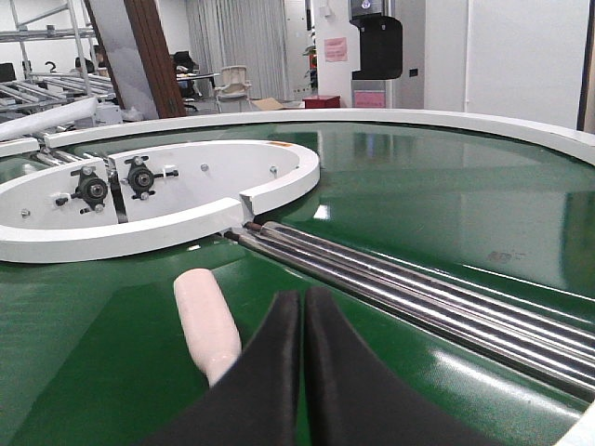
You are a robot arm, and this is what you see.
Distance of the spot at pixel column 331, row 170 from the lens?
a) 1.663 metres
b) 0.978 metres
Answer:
b
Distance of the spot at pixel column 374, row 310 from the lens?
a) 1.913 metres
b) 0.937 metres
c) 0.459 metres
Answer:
c
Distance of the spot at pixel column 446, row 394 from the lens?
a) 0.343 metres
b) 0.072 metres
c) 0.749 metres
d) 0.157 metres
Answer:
a
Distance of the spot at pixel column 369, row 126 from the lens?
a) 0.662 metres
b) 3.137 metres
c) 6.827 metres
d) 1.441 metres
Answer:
d
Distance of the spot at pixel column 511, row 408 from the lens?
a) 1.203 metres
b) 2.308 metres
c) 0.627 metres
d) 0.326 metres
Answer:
d
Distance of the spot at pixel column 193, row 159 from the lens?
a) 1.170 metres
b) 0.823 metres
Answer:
a
